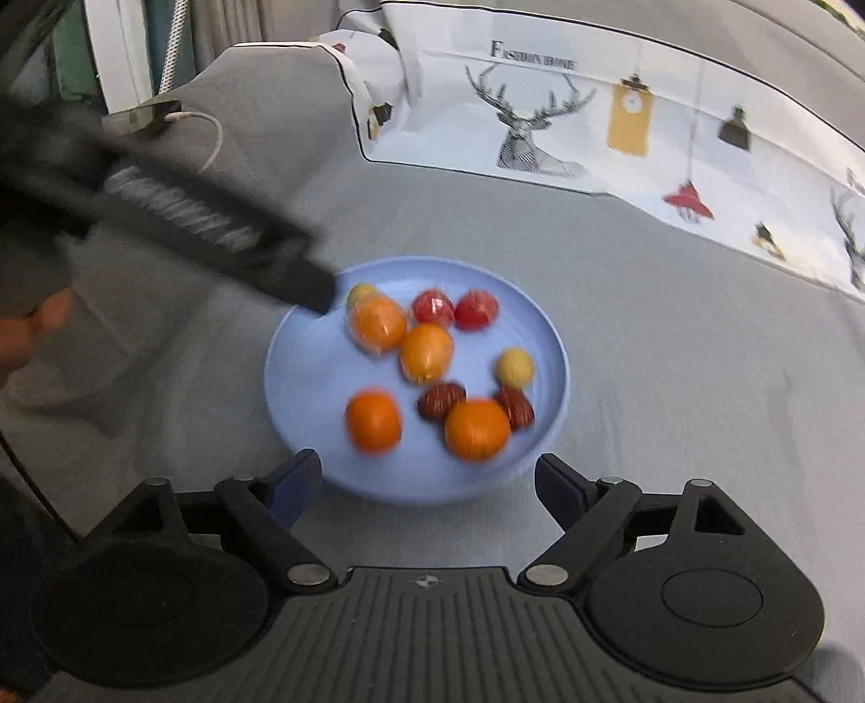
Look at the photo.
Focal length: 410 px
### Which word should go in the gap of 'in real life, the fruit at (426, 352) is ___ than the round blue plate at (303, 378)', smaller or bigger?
smaller

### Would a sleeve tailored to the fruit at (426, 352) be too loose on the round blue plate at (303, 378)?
no

